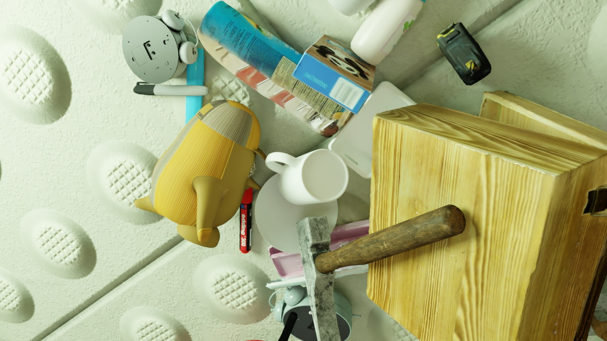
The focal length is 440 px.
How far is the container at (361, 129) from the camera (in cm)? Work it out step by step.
Edge pixels: (404, 93), (346, 165)
Real span parallel to the image plane: about 13.1 cm
Span in pixels = sqrt((404 - 346)^2 + (165 - 93)^2) = 92 px
Depth = focal length * real span / span in pixels = 440 * 13.1 / 92 = 62.7 cm
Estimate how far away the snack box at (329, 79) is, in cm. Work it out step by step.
Edge pixels: (304, 52), (370, 93)
Real span parallel to the image plane: about 9.7 cm
Span in pixels = sqrt((370 - 304)^2 + (93 - 52)^2) = 78 px
Depth = focal length * real span / span in pixels = 440 * 9.7 / 78 = 54.7 cm
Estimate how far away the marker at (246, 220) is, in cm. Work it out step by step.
Edge pixels: (247, 188), (244, 253)
Real span parallel to the image plane: about 11.1 cm
Span in pixels = sqrt((247 - 244)^2 + (253 - 188)^2) = 65 px
Depth = focal length * real span / span in pixels = 440 * 11.1 / 65 = 75.1 cm
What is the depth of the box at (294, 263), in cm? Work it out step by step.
Edge pixels: (268, 251), (369, 228)
Real span parallel to the image plane: about 16.8 cm
Span in pixels = sqrt((369 - 268)^2 + (251 - 228)^2) = 104 px
Depth = focal length * real span / span in pixels = 440 * 16.8 / 104 = 71.1 cm
